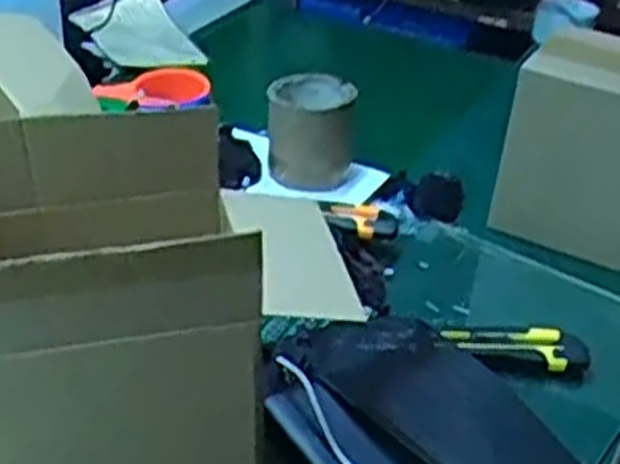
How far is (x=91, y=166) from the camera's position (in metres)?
0.57

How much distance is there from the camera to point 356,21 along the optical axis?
1.53 meters

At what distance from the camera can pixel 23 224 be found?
575 millimetres

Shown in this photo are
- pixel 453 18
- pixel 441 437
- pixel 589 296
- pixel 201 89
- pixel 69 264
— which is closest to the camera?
pixel 69 264

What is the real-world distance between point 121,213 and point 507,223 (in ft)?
3.02

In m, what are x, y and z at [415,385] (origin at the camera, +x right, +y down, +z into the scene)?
(0.072, 0.104, 0.673)

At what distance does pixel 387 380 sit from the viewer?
2.216 feet

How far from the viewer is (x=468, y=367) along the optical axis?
0.68m

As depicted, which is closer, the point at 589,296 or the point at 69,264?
the point at 69,264

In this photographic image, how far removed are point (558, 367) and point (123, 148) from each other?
39.3 cm

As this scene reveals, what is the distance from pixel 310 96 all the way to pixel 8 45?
0.31 meters

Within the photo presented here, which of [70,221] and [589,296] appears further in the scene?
[589,296]

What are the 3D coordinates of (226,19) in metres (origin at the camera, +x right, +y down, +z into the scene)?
(-0.113, -0.287, 1.355)

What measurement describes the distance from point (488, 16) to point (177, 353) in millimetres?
1064

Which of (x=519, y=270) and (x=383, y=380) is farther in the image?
(x=519, y=270)

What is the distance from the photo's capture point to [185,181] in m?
0.59

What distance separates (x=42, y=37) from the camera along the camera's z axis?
795 millimetres

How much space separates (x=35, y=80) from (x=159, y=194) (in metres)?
0.21

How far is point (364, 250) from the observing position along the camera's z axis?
87.9 cm

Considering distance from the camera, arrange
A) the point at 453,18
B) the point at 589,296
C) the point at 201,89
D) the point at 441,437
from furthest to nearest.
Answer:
the point at 453,18 > the point at 201,89 > the point at 589,296 > the point at 441,437

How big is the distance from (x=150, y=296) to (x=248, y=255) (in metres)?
0.05

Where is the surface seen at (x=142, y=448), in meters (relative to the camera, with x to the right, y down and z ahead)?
(-0.093, 0.120, 0.544)

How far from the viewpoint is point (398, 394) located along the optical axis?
667 mm
